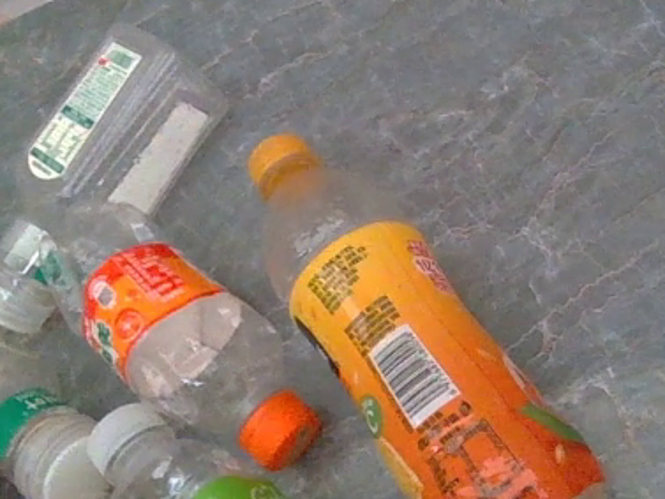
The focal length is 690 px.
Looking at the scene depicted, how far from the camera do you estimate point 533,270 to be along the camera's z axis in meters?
0.29

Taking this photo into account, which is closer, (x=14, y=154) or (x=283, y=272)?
(x=283, y=272)

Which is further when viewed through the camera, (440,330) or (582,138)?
(582,138)

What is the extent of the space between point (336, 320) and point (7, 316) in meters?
0.19

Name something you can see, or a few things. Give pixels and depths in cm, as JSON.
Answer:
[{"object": "orange-labelled bottle", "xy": [433, 390], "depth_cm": 22.3}]

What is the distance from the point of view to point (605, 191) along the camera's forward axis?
29.0cm

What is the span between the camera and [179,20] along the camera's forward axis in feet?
1.48

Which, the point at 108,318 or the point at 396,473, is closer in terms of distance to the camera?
the point at 396,473

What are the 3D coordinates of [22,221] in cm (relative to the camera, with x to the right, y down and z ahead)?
(-15.6, -1.4, 36.5)

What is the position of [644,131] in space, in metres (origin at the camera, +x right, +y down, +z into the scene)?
(0.138, -0.052, 0.294)

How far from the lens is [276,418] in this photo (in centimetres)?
27.5

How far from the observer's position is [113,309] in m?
0.30

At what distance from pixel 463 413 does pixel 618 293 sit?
99mm

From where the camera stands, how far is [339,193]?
0.915ft

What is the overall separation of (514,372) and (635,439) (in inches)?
2.41

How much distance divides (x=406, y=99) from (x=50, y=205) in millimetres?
182

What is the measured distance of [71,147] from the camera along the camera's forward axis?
34.8cm

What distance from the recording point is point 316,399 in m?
0.31
